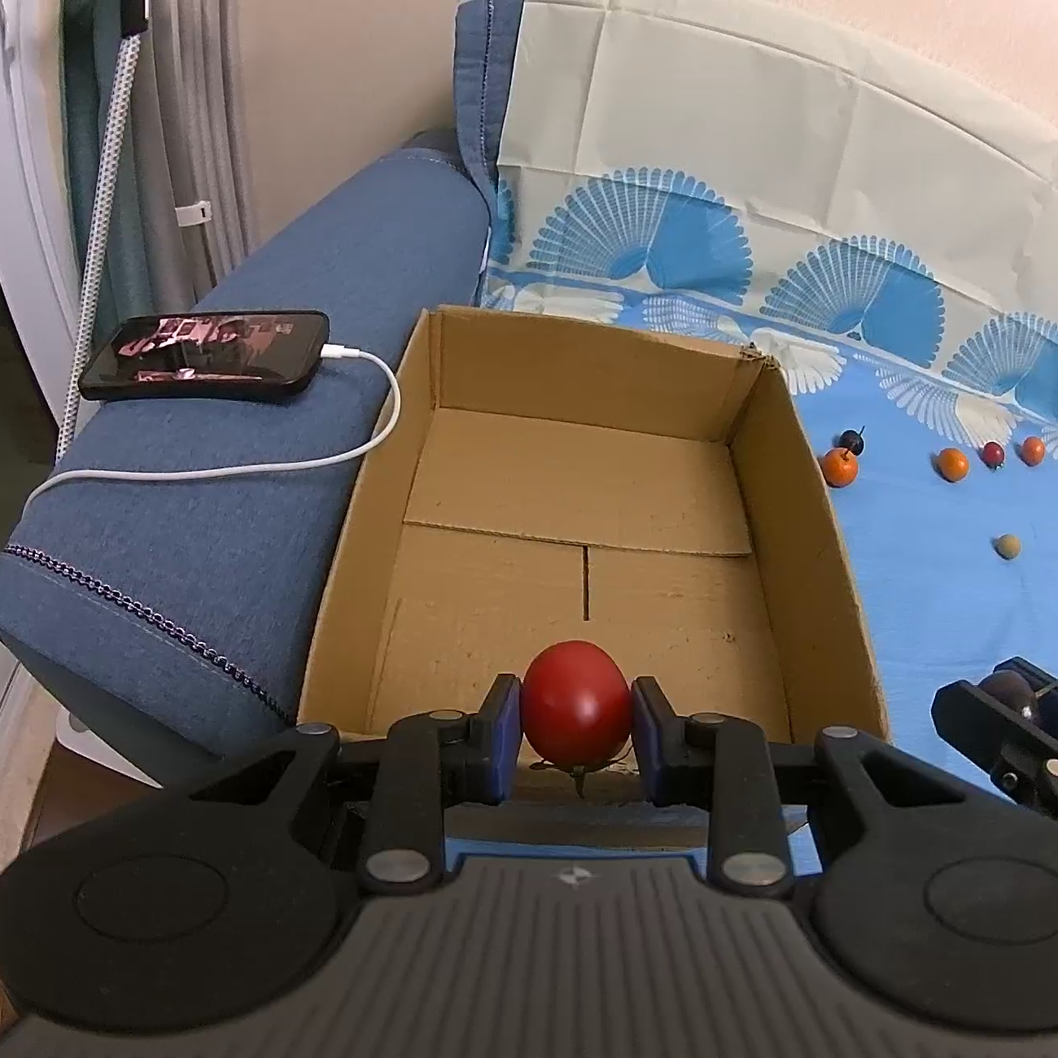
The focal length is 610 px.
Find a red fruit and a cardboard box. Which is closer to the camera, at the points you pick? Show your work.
Red fruit: pixel (575, 703), depth ≈ 13.4 cm
Cardboard box: pixel (620, 490), depth ≈ 48.6 cm
Comparison: 13.4 < 48.6
Answer: red fruit
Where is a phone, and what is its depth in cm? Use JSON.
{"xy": [199, 354], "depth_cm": 29.8}
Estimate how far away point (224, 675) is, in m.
0.235
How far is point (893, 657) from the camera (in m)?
0.451
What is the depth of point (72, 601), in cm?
20.3
